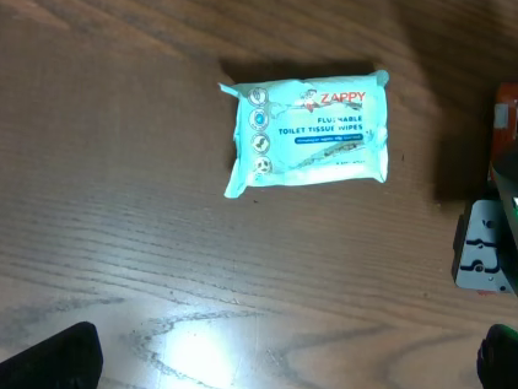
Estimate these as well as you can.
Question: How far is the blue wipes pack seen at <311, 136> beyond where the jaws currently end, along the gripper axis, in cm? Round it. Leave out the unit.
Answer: 20

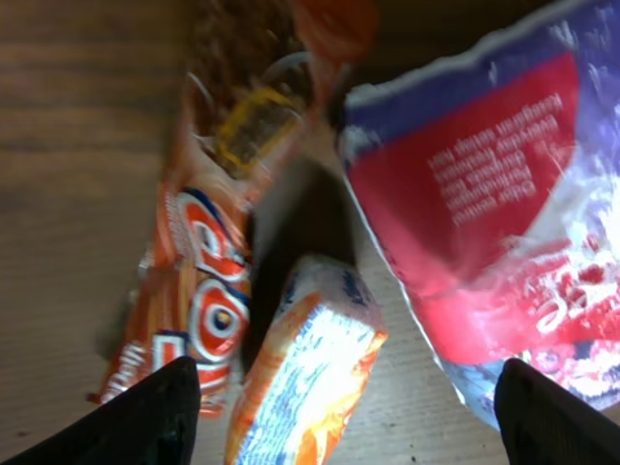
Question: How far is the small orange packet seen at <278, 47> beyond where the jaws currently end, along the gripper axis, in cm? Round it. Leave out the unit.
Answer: 7

